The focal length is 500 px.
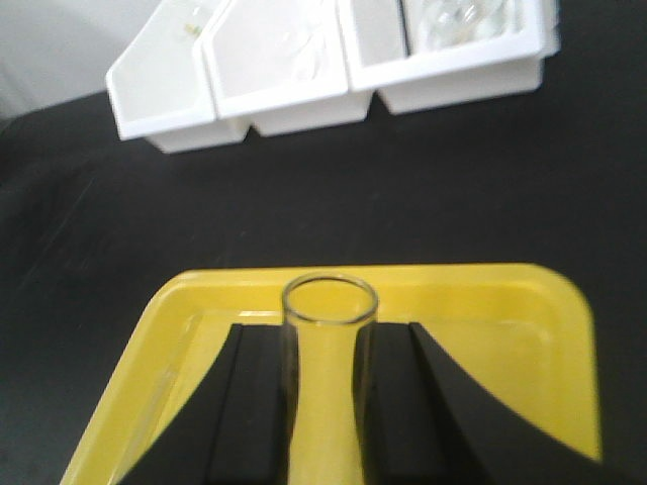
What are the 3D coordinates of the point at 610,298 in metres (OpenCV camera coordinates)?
(0.160, 0.040, 0.280)

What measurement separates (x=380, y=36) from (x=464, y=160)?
5.47 inches

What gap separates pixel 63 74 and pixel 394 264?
0.80m

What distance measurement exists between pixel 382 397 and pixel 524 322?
22.8cm

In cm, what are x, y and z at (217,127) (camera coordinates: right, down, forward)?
(-11.7, -11.1, 55.8)

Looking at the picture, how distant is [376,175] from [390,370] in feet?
1.14

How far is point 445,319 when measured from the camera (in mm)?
317

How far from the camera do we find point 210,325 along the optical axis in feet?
1.37

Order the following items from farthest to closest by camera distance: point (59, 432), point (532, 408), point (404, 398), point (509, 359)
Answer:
1. point (59, 432)
2. point (509, 359)
3. point (532, 408)
4. point (404, 398)

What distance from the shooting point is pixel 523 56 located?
1.175 ft

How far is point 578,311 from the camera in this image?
0.833 ft

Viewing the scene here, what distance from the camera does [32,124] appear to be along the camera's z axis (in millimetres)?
972

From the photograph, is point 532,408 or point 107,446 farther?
point 107,446

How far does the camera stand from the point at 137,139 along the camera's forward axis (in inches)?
27.88

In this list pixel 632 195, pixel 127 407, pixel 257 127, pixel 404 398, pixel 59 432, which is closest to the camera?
pixel 404 398

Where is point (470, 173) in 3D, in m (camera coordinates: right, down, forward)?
(0.114, -0.041, 0.385)

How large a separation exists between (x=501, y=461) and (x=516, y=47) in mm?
352

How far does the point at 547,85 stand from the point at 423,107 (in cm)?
10.3

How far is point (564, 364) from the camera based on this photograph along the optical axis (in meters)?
0.24

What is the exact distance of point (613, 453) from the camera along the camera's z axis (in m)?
0.24

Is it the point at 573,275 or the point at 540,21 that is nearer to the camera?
the point at 573,275

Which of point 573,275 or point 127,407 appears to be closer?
point 573,275

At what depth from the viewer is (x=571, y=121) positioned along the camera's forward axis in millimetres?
371
